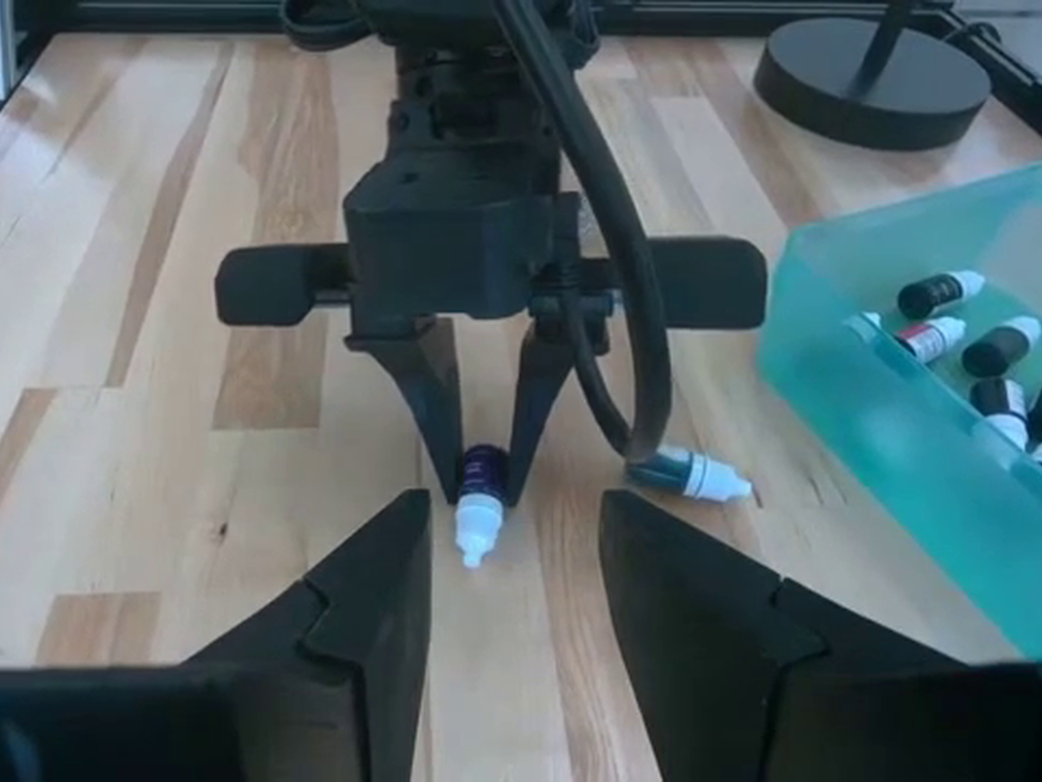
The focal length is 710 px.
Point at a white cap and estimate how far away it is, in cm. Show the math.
Pixel: (478, 507)
Opposite edges: (479, 494), (479, 565)
Size in the image = 565 - 494 = 71 px
True size ≈ 2.6 cm
Depth = focal length * true size / size in the image = 710 * 2.6 / 71 = 26.0 cm
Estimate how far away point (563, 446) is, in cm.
30.4
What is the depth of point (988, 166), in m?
0.466
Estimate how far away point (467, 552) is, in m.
0.262
